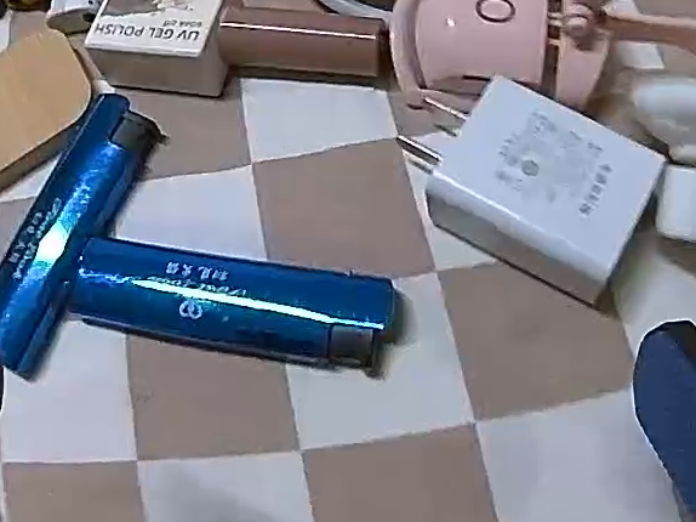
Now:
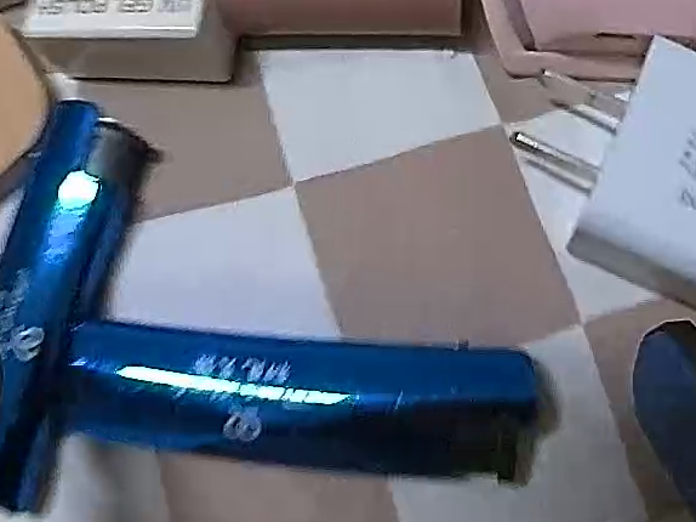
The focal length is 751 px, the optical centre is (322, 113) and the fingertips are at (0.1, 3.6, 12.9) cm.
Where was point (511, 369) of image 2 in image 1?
[379, 294]
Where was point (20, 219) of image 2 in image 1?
[57, 172]
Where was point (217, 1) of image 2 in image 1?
[217, 39]
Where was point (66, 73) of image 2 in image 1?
[107, 81]
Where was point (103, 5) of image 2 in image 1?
[140, 31]
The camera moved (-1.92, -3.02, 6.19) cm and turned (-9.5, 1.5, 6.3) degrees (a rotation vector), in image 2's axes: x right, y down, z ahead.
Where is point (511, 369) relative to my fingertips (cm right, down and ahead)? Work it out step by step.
Same point in image 1: (379, 294)
Lens distortion: noticeable, but triangulation still works here
Without the rotation = (379, 294) rotated by (9.5, -1.5, -6.3) degrees = (370, 160)
Shift in y = 160 − 369 = -209 px
Pixels from centre = 160 − 113 = 47 px
Depth = (focal length × move down − pixels from centre × move ahead) ÷ shift = (751 × (-3.02) − 47 × 6.19) ÷ (-209) = (-2268.02 − 290.93) ÷ (-209) = -2558.95 ÷ (-209) = 12.2 cm
Right of the camera ≈ 3.3 cm
Down from the camera ≈ 4.4 cm
Offset = (right, down, depth) − fingertips = (3.3, 4.4, 12.2) − (0.1, 3.6, 12.9) = (3.2, 0.8, -0.7) cm
Between the fingers? maybe
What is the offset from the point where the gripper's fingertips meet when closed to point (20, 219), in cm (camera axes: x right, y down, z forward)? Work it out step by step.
Same point in image 1: (57, 172)
Lens distortion: noticeable, but triangulation still works here
Without the rotation = (57, 172) rotated by (9.5, -1.5, -6.3) degrees = (37, 77)
Shift in y = 77 − 219 = -142 px
Pixels from centre = 77 − 113 = -36 px
Depth = (focal length × move down − pixels from centre × move ahead) ÷ shift = (751 × (-3.02) − (-36) × 6.19) ÷ (-142) = (-2268.02 − (-222.84)) ÷ (-142) = -2045.18 ÷ (-142) = 14.4 cm
Right of the camera ≈ -6.2 cm
Down from the camera ≈ 2.2 cm
Offset = (right, down, depth) − fingertips = (-6.2, 2.2, 14.4) − (0.1, 3.6, 12.9) = (-6.3, -1.4, 1.5) cm
Between the fingers? no
